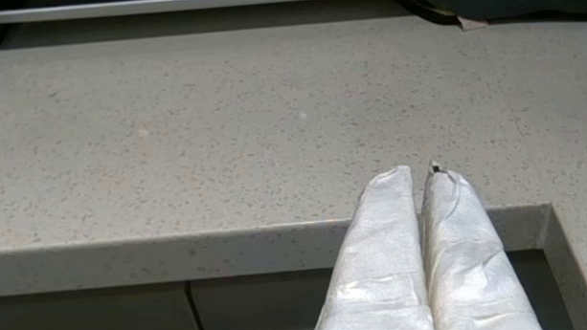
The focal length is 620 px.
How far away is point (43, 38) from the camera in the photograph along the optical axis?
54.8 cm

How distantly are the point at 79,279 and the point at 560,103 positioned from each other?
1.075ft

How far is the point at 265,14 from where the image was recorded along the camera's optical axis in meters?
0.547

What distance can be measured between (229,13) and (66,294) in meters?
0.283

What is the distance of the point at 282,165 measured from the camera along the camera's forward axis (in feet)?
1.276

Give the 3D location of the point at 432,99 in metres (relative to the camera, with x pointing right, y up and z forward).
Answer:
(0.096, 0.045, 0.429)

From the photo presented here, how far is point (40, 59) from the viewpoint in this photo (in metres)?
0.520

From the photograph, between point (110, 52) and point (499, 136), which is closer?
point (499, 136)

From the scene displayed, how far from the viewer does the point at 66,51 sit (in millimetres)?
527

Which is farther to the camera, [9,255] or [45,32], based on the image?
[45,32]

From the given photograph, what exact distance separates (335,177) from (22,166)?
20.3 cm

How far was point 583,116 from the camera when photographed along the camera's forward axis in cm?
39.9

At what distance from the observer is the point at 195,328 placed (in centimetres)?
40.3

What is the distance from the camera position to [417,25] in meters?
0.509

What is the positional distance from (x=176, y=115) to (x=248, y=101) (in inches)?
1.98

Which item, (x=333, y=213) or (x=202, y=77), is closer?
(x=333, y=213)

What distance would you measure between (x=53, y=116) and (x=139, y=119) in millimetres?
64

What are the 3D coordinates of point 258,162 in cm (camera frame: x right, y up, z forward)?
(-2.2, 0.1, 39.5)

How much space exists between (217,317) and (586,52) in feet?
1.093

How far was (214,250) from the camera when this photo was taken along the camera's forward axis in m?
0.355

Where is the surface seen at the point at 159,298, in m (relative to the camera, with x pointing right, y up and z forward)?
(-0.083, -0.084, 0.387)
